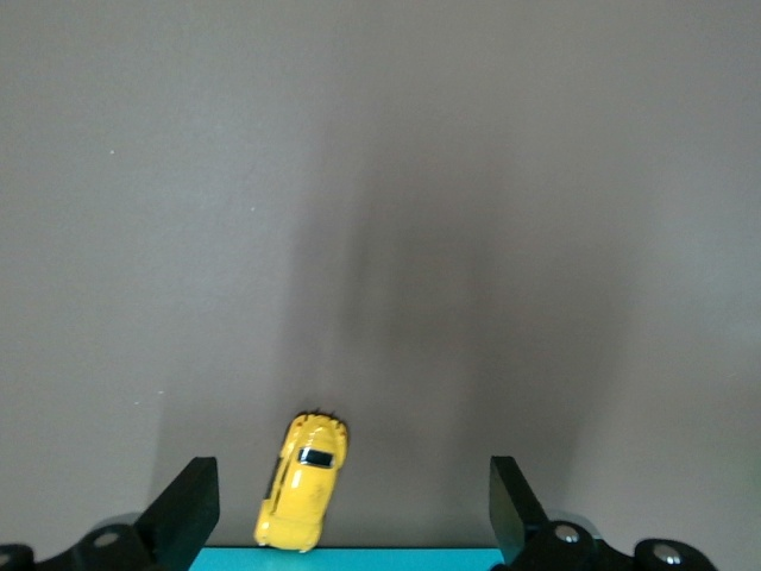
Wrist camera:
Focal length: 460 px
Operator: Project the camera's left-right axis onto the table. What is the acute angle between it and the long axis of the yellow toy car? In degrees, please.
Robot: 71 degrees.
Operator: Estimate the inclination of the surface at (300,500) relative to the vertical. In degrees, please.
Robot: 81 degrees.
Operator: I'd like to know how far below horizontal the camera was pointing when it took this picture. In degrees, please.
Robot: 77 degrees.
